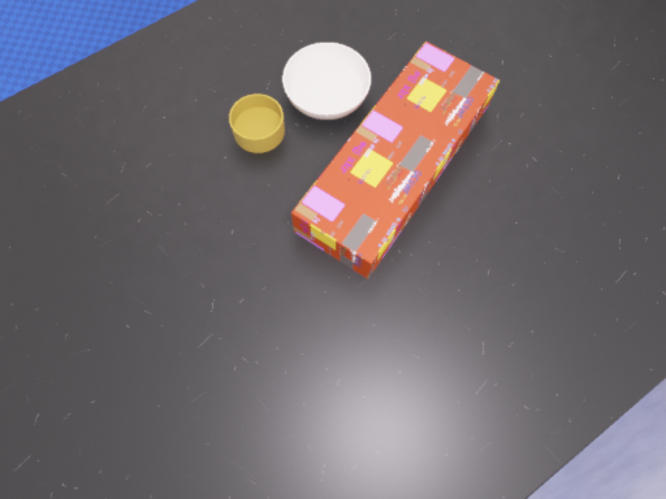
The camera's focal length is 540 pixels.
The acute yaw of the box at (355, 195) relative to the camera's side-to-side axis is 56°.
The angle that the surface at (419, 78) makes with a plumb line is 90°.
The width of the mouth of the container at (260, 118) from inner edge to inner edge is 5.0 cm.
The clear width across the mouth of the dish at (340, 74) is 8.5 cm.
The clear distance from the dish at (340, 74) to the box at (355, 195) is 2.1 cm.
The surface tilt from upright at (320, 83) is 90°.
